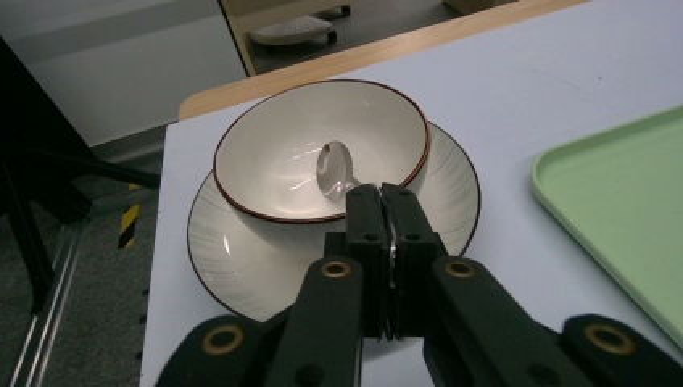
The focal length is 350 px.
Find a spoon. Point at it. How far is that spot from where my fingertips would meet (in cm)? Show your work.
Where the fingertips would meet: at (373, 213), depth ≈ 11.2 cm
Spoon: at (337, 181), depth ≈ 20.8 cm
Ahead = object depth − fingertip depth = 20.8 − 11.2 = 9.6 cm
Right of the fingertips ≈ -1.2 cm
Down from the fingertips ≈ -1.3 cm
Straight-line distance = √(ahead² + right² + down²) = √(9.6² + (-1.2)² + (-1.3)²) = 9.8 cm
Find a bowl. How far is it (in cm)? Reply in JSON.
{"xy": [355, 112], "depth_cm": 21.7}
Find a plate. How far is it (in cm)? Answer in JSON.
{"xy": [250, 273], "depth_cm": 20.5}
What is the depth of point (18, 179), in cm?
96.1
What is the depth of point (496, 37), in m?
0.371
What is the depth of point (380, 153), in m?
0.214
